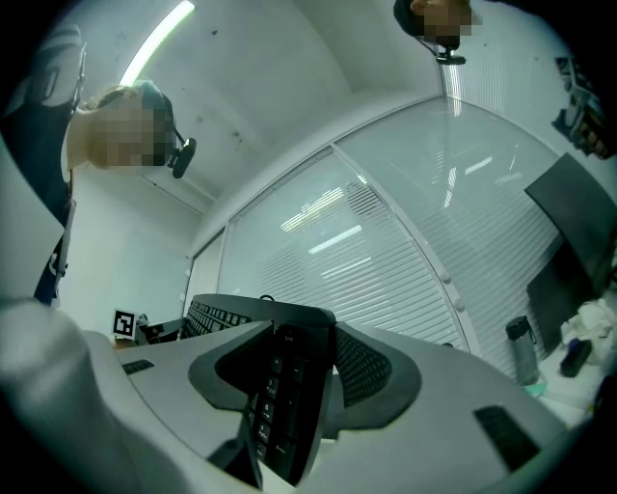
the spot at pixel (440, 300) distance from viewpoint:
13.0 inches.
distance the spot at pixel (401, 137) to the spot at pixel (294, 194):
31.6 inches.
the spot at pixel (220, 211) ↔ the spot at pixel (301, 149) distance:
49.8 inches.
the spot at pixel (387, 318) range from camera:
15.6 inches.
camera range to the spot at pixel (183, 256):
65.2 inches.
